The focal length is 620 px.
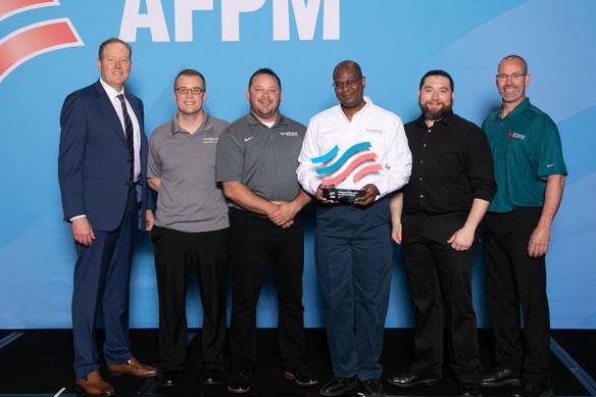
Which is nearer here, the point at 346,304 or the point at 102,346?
the point at 346,304

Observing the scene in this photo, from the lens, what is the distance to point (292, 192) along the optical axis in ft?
11.1

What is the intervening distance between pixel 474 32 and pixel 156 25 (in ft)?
7.24

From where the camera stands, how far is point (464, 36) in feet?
13.9

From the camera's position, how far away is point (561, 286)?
438 centimetres

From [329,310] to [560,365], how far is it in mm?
1512

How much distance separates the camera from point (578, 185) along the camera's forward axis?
14.1ft

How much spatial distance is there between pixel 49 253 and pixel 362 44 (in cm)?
270

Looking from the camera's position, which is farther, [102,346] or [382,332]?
[102,346]

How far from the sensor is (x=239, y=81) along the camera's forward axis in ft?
14.1

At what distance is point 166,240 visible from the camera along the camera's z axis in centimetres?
343

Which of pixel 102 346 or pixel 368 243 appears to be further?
pixel 102 346

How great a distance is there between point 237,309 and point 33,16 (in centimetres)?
258

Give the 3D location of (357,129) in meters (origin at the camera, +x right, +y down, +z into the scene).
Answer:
(0.31, -0.36, 3.22)

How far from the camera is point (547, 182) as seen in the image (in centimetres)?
320

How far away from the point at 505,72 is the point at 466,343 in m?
1.45

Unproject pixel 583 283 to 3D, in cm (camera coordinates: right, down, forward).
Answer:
(201, 60, 437)

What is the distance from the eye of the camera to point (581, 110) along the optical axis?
4.24m

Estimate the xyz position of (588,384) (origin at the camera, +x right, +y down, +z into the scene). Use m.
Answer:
(1.61, 1.03, 3.45)

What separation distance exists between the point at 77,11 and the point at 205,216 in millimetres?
1975

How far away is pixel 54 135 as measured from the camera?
4385 millimetres
